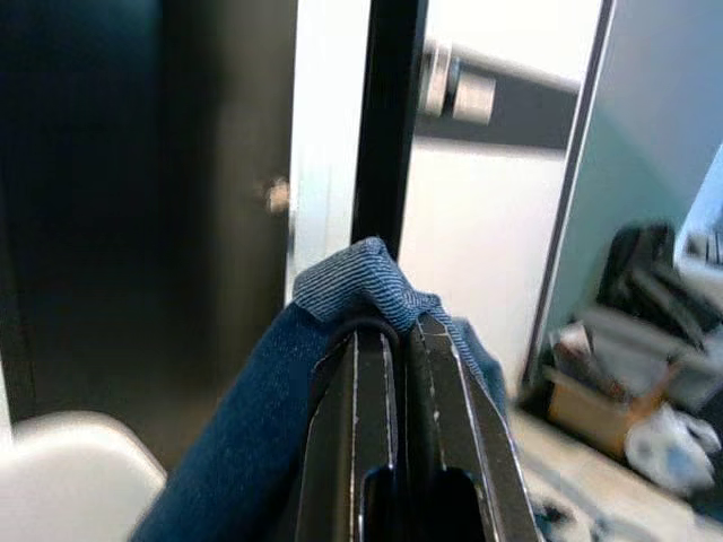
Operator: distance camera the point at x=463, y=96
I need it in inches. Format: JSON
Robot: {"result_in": 45.6}
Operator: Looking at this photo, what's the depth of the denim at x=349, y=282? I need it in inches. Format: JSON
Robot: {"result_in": 3.8}
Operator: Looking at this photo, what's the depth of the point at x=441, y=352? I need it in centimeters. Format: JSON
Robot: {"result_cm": 8.4}
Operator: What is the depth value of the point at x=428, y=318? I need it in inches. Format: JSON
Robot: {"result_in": 3.8}
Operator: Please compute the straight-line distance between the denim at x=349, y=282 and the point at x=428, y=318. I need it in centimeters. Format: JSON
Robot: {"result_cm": 1.8}
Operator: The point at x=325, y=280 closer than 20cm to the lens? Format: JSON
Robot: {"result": true}
